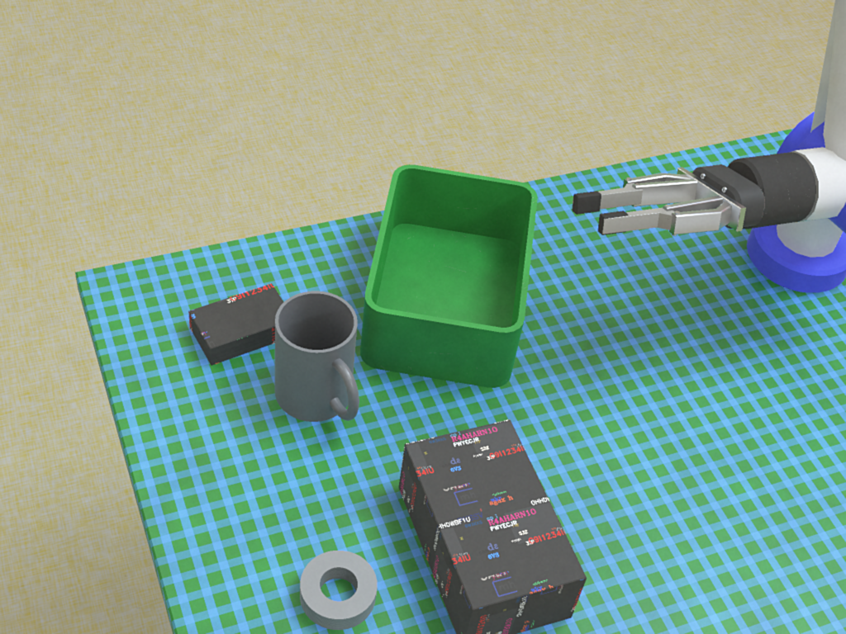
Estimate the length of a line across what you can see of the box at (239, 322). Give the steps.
True size ≈ 5.8 cm
Edges: (231, 297), (249, 351)
Size in the image = √((249 - 231)² + (351 - 297)²) = 57 px
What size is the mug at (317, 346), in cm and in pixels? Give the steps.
True size ≈ 12.4 cm
Edges: (317, 291), (317, 421)
Size in the image = 421 - 291 = 130 px
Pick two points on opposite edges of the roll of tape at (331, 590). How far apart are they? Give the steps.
True size ≈ 6.3 cm
Edges: (300, 590), (376, 590)
Size in the image = 376 - 300 = 76 px
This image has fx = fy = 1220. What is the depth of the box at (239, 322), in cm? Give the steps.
Distance = focal length × true size / size in the image = 1220 × 5.8 / 57 = 124.1 cm
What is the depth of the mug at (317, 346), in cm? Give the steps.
Distance = focal length × true size / size in the image = 1220 × 12.4 / 130 = 116.4 cm
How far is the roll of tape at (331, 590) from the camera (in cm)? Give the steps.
Distance = focal length × true size / size in the image = 1220 × 6.3 / 76 = 101.1 cm
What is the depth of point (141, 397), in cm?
115.3
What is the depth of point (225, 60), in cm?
256.0
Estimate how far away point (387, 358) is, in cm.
118.9
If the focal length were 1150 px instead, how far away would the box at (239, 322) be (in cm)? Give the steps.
Distance = focal length × true size / size in the image = 1150 × 5.8 / 57 = 117.0 cm
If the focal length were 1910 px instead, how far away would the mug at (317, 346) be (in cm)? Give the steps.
Distance = focal length × true size / size in the image = 1910 × 12.4 / 130 = 182.2 cm
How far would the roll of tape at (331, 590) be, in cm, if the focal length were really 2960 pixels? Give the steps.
Distance = focal length × true size / size in the image = 2960 × 6.3 / 76 = 245.4 cm
